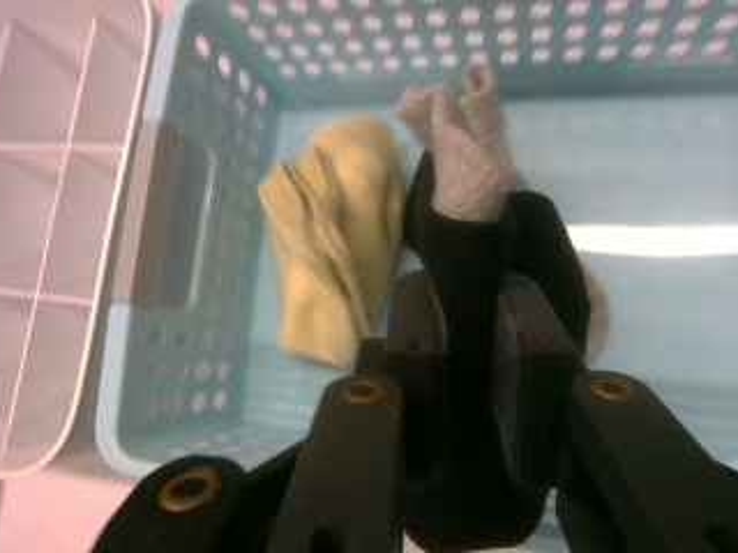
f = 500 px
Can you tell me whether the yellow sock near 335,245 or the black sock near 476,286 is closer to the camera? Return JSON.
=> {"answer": "black sock"}
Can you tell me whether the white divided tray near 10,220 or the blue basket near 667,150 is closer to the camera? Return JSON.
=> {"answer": "blue basket"}
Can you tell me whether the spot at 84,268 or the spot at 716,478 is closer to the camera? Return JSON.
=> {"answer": "spot at 716,478"}
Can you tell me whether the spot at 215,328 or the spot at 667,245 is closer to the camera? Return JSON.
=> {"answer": "spot at 667,245"}
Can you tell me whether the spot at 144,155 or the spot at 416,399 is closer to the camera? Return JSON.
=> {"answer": "spot at 416,399"}
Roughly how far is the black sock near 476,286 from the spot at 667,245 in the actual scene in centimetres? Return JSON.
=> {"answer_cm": 17.9}
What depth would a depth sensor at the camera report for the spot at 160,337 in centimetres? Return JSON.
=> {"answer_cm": 22.7}
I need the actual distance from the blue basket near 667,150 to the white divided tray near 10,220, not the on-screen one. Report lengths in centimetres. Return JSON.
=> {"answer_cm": 38.6}
